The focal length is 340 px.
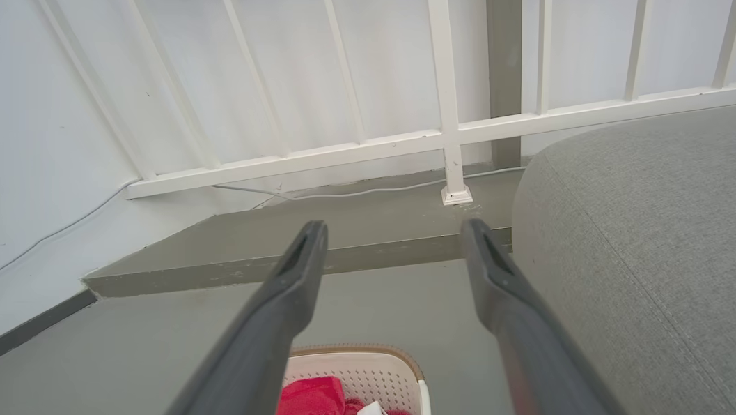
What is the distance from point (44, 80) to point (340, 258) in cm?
76.9

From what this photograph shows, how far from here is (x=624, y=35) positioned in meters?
0.810

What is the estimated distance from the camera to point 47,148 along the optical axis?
31.16 inches

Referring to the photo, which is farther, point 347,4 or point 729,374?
point 347,4

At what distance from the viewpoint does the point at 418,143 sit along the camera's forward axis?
2.538 feet

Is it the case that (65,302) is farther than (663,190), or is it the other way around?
(65,302)

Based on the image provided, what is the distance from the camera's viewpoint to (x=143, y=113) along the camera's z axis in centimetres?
88.1

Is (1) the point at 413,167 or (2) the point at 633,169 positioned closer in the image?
(2) the point at 633,169

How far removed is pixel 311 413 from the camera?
1.529 ft

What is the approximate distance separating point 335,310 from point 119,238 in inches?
26.09

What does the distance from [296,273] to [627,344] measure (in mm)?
283

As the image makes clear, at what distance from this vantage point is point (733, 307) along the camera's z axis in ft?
0.659

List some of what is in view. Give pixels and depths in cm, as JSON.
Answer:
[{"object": "laundry basket", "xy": [362, 371], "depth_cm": 48.2}]

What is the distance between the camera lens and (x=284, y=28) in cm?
90.6

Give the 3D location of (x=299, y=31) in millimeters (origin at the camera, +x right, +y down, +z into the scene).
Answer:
(-181, -471, 906)

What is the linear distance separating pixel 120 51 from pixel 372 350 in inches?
35.12

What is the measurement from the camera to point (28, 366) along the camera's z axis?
78.7 cm

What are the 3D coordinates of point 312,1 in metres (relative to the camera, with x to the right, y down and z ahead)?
(-0.142, -0.529, 0.865)
